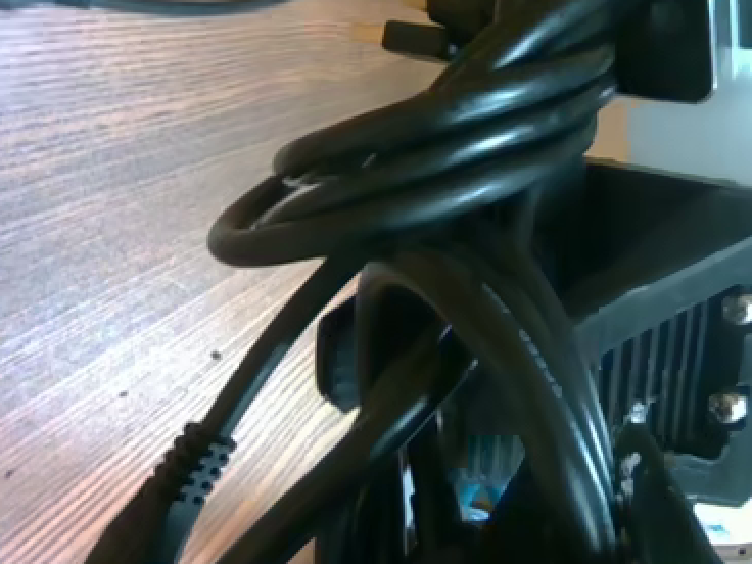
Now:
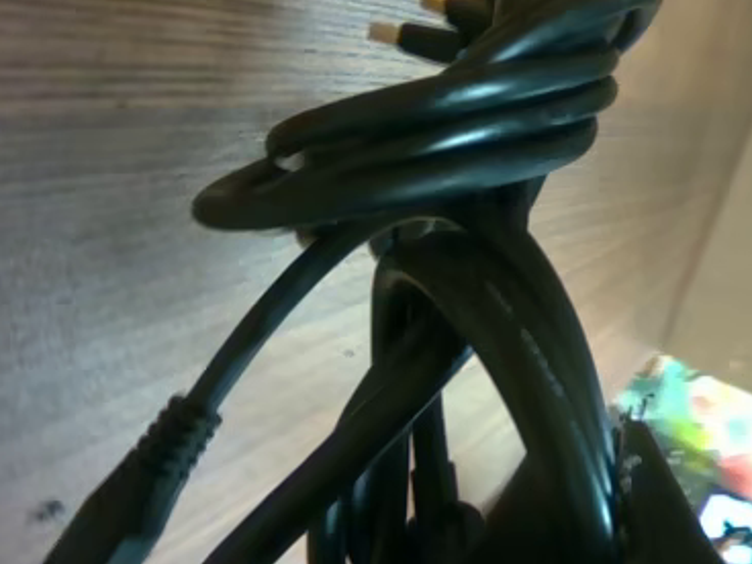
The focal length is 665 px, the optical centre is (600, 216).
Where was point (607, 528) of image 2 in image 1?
on the gripper
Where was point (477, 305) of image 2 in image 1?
on the gripper
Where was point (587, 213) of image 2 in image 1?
hidden
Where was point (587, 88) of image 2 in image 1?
on the gripper
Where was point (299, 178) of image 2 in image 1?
on the gripper
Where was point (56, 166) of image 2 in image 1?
out of view
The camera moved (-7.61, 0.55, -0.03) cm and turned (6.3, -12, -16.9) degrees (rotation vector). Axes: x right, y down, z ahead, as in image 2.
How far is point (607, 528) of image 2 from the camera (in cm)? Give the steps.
Same point in image 1: it moves with the camera, so can't triangulate
Depth by eye ~ 7.1 cm
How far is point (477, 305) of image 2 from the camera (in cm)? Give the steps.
Same point in image 1: it moves with the camera, so can't triangulate
Depth by eye ~ 8.3 cm
